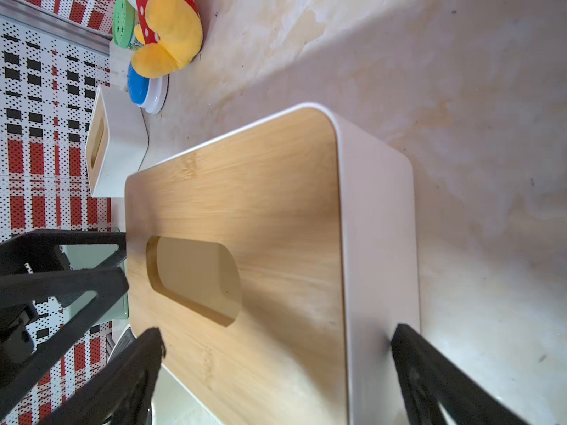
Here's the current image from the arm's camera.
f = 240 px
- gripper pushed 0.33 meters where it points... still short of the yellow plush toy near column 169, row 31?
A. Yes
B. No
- B
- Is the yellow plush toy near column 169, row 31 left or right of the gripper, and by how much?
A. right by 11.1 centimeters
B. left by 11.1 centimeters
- B
